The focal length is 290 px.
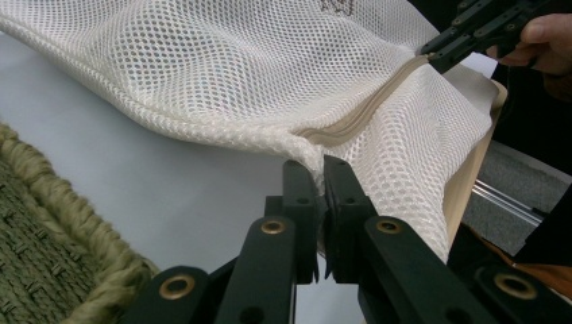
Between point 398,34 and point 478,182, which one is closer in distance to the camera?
point 398,34

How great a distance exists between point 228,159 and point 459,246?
31.0 centimetres

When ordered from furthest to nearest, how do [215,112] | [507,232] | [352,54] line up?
[507,232]
[352,54]
[215,112]

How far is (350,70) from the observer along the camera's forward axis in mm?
249

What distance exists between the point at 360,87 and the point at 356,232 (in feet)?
0.609

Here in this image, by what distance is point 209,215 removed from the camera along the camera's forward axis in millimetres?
209

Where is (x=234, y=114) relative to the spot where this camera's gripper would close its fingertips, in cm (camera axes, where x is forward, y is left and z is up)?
(6.9, 4.2, 3.7)

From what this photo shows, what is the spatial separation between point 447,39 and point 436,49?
13mm

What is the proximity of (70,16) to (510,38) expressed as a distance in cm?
35.9

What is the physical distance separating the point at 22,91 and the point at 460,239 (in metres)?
0.499

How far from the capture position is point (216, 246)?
19.5 cm

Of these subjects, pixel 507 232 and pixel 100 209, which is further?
pixel 507 232

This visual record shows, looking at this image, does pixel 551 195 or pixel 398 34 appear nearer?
pixel 398 34

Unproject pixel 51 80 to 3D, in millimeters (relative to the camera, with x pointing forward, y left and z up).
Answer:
(269, 217, 76)

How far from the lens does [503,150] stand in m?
1.303

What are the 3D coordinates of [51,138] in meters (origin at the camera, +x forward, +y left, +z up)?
(0.227, 0.184, 0.019)

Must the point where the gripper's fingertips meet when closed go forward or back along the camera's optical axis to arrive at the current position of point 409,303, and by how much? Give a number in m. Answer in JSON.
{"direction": "back", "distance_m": 0.064}

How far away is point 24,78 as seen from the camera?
0.864ft

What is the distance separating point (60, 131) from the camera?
23.2cm

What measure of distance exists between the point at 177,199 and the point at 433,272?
0.190 meters

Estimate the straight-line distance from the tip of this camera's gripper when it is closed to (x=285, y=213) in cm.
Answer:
3.6

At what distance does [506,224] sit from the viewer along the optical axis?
107.7cm

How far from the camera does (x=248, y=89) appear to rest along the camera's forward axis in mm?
196

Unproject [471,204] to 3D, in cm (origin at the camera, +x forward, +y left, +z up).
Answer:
(111.5, -71.0, -16.3)

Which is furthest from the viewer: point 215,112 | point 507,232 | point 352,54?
point 507,232

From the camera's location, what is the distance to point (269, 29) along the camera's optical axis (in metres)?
0.238

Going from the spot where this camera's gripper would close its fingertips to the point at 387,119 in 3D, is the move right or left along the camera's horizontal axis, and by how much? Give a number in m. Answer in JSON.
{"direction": "right", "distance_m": 0.055}
